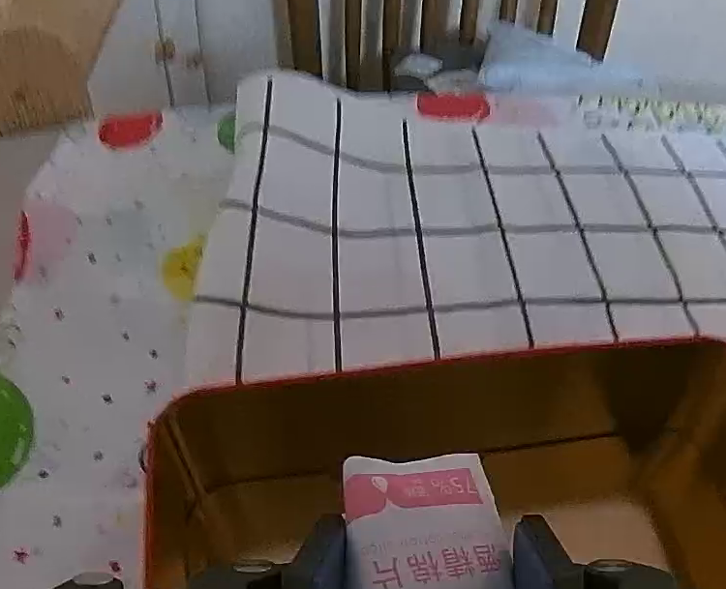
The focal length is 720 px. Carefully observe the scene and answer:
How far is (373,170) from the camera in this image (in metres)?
0.361

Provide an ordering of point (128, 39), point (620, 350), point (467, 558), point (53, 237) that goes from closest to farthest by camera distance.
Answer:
1. point (467, 558)
2. point (620, 350)
3. point (53, 237)
4. point (128, 39)

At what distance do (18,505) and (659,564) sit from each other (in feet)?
0.751

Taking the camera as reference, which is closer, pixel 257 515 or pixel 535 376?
pixel 535 376

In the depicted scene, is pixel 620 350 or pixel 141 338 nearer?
pixel 620 350

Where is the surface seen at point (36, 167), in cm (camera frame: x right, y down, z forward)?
(-18.8, -7.5, 38.3)

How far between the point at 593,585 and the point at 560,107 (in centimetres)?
36.5

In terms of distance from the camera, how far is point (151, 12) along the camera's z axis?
0.646 metres

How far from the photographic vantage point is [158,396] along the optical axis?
0.902 ft

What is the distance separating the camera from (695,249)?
329 mm

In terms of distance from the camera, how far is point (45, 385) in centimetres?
27.7

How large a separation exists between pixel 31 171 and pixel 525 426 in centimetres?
30.6

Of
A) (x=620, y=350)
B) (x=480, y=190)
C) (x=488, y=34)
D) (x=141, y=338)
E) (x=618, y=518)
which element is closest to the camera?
(x=620, y=350)

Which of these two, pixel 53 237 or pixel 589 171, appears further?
pixel 589 171

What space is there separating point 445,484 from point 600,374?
0.276ft

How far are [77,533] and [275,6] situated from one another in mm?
922

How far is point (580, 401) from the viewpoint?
0.743ft

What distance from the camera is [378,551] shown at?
0.142 metres

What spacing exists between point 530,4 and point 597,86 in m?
0.178

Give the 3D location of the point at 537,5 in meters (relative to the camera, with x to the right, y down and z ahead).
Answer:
(0.234, -0.408, 0.935)

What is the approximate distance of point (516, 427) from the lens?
23.3cm

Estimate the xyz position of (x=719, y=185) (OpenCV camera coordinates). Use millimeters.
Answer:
(196, -64, 366)

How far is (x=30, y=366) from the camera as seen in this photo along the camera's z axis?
283 millimetres
